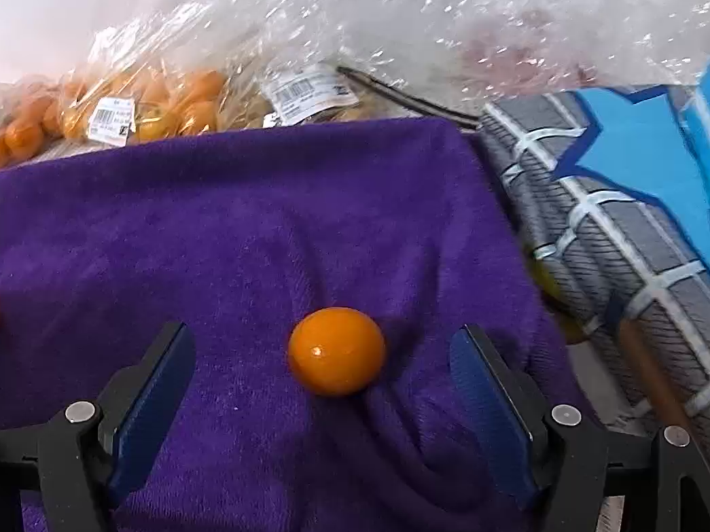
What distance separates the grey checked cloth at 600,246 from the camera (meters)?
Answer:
0.13 m
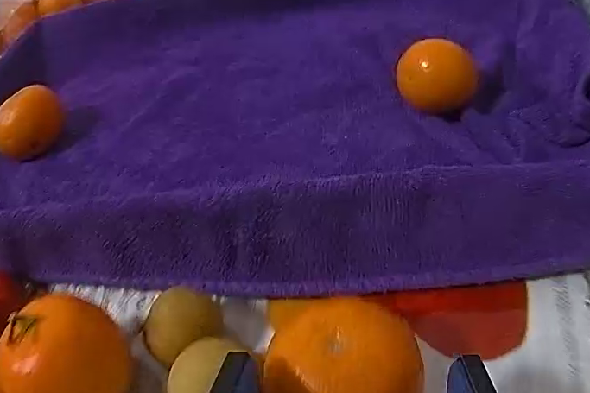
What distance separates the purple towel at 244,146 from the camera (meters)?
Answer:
0.22 m
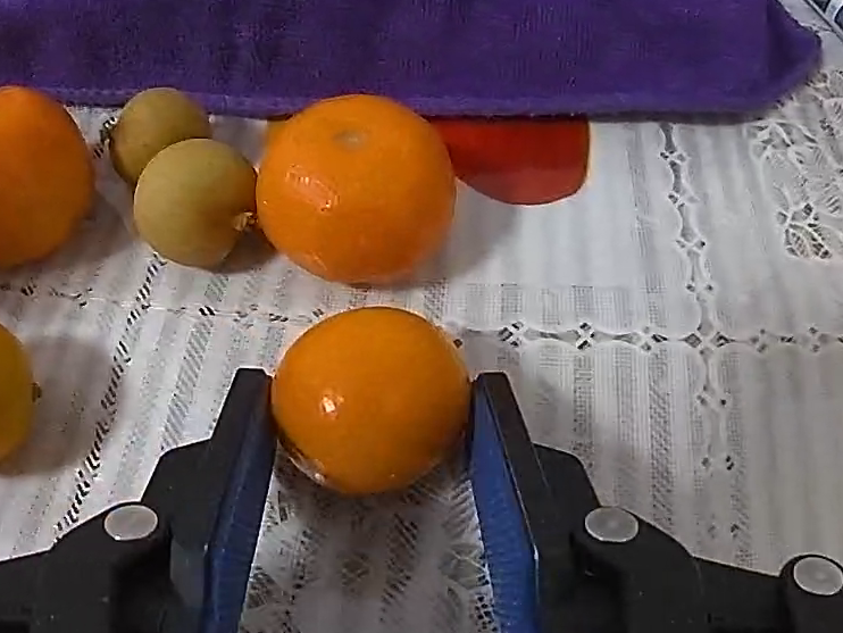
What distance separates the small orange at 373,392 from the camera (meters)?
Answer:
0.10 m
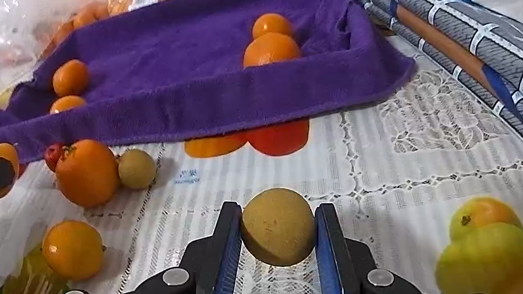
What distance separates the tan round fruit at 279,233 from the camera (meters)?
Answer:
0.10 m
